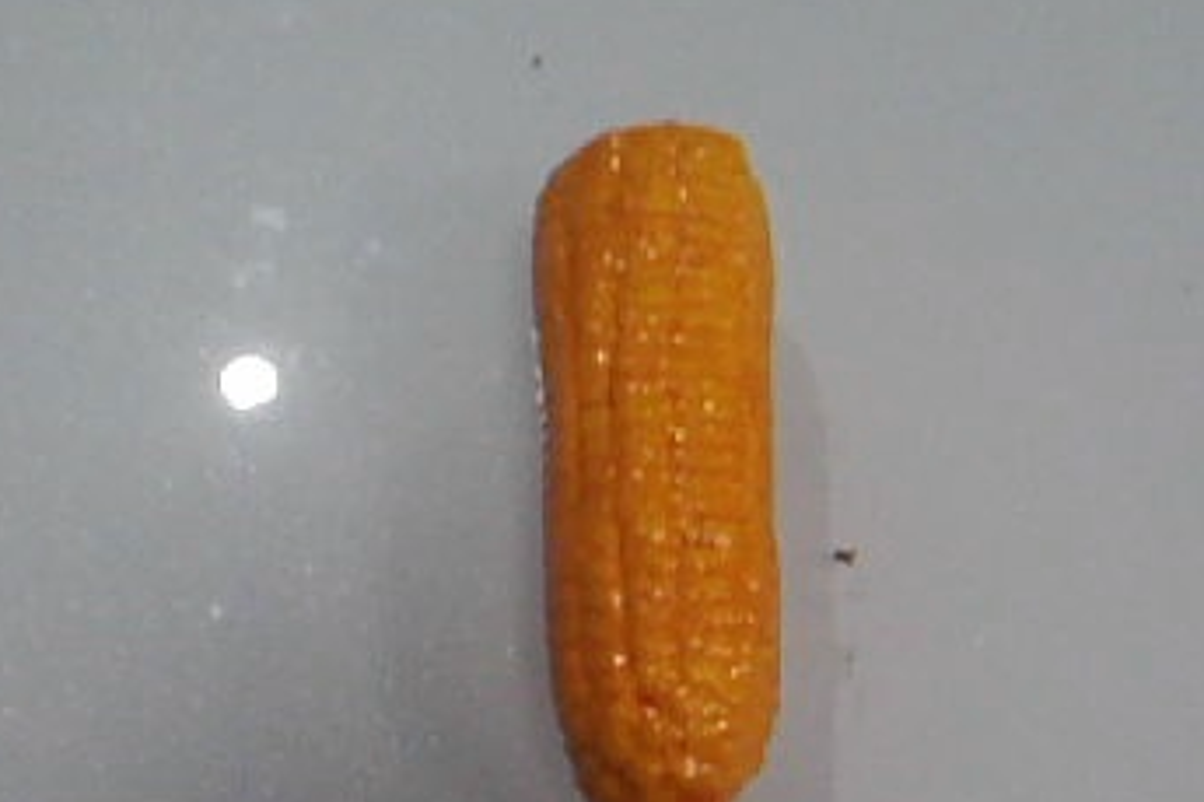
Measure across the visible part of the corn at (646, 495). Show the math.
True size ≈ 3.7 cm
Opposite edges: (548, 498), (772, 493)
Size in the image = √((772 − 548)² + (498 − 493)²) = 224 px
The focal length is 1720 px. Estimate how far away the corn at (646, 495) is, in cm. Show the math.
Distance from the camera = focal length × true size ÷ size in the image = 1720 × 3.7 ÷ 224 = 28.4 cm
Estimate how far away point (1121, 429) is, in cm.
32.9
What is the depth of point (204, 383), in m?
0.337
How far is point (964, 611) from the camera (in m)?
0.314
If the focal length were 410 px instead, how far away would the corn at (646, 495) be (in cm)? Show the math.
Distance from the camera = focal length × true size ÷ size in the image = 410 × 3.7 ÷ 224 = 6.8 cm
